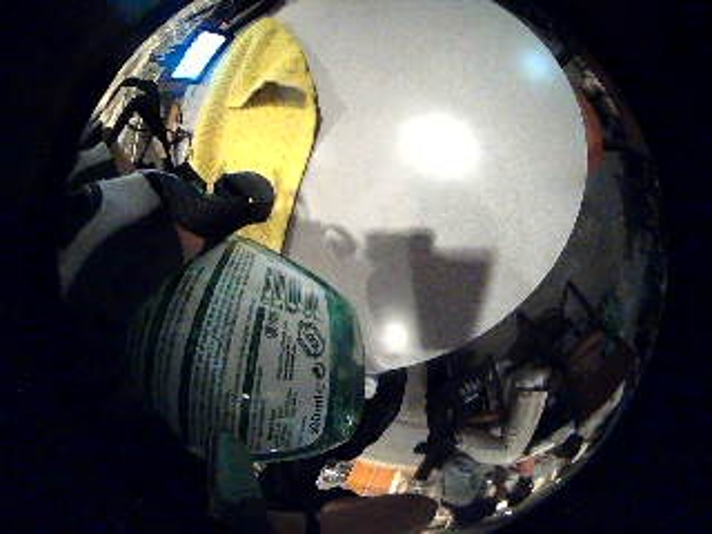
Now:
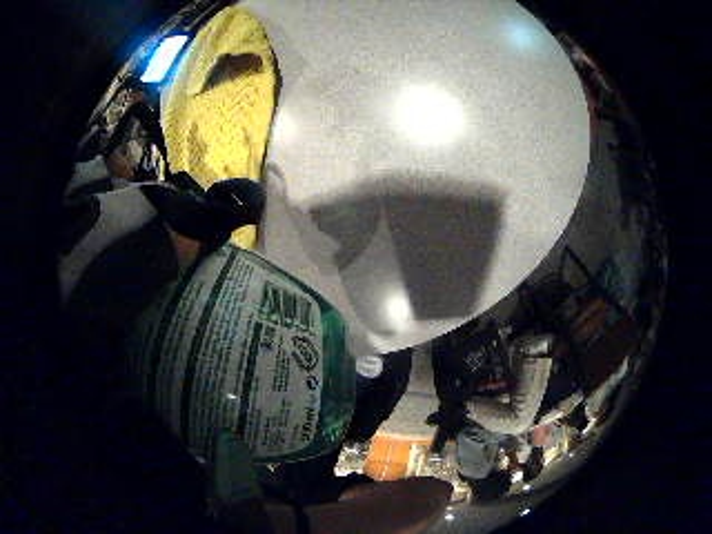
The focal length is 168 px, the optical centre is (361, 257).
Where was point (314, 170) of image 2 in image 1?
[344, 200]
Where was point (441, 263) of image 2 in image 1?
[443, 290]
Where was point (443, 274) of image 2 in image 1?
[445, 300]
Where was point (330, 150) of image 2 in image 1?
[360, 185]
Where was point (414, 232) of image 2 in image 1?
[423, 262]
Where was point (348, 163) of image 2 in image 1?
[374, 199]
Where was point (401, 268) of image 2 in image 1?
[409, 291]
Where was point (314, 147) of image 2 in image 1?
[347, 181]
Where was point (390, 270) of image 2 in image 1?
[399, 292]
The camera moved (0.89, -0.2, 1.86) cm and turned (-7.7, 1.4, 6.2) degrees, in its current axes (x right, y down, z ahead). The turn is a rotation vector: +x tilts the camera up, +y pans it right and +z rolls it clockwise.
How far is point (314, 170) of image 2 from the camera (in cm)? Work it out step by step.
Match in image 1: (344, 200)
Lens distortion: too large to triangulate
Depth ≈ 9.9 cm
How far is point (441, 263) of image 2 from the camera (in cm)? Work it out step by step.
Match in image 1: (443, 290)
Lens distortion: small
Without the rotation = (443, 290) rotated by (7.7, -1.4, -6.2) degrees = (439, 258)
Parallax in y = 258 - 263 = -5 px, too small to triangulate
Depth ≈ 10.5 cm
